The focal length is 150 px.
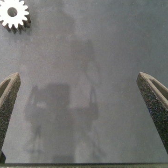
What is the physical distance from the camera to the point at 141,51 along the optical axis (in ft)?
1.01

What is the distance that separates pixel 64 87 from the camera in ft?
0.89

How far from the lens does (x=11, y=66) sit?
25.0 centimetres

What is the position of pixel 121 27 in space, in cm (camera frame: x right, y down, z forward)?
(6.9, -10.7, 29.8)

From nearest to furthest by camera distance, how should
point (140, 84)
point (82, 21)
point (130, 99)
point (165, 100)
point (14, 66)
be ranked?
1. point (165, 100)
2. point (140, 84)
3. point (14, 66)
4. point (82, 21)
5. point (130, 99)

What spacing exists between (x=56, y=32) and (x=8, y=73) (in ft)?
0.37

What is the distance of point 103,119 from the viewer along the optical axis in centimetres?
28.9

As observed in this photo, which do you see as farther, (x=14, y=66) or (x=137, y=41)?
(x=137, y=41)

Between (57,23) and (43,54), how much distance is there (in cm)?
6.4

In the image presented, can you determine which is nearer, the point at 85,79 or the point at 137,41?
the point at 85,79

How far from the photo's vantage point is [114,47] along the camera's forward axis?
0.29 m

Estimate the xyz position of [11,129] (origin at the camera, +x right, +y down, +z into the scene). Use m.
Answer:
(-0.126, 0.079, 0.249)

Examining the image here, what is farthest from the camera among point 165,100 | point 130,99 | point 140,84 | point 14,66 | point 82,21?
point 130,99

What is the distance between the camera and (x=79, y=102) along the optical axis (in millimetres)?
278

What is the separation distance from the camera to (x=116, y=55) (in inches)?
11.64

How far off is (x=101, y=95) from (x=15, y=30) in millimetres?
193

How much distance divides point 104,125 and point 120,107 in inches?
1.75

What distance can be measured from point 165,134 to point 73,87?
19.4 centimetres

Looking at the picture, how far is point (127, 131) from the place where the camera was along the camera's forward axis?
299mm

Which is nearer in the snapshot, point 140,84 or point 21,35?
point 140,84

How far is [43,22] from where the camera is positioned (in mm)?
263

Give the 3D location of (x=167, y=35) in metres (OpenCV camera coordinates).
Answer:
(0.162, -0.096, 0.320)

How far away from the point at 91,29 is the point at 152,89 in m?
0.21
